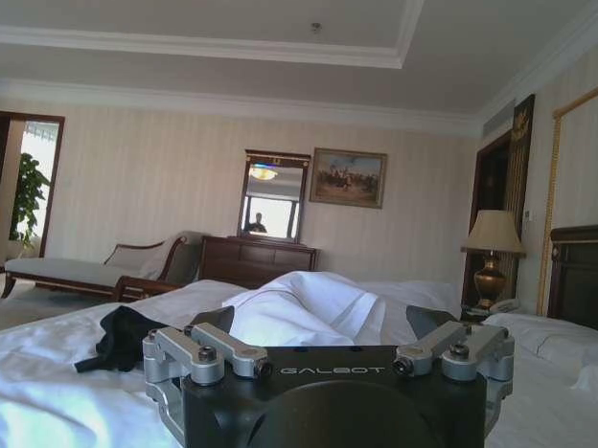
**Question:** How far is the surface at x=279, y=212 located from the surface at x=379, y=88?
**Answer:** Approximately 158.3 centimeters.

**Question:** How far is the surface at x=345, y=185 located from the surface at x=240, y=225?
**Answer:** Approximately 120.8 centimeters.

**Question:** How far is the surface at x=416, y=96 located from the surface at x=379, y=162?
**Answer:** Approximately 74.6 centimeters.

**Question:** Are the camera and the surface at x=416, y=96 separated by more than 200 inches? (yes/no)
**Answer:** No

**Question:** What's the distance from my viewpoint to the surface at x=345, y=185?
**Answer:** Depth: 402.2 centimeters.

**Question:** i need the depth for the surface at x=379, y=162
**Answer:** 399.9 centimeters from the camera.

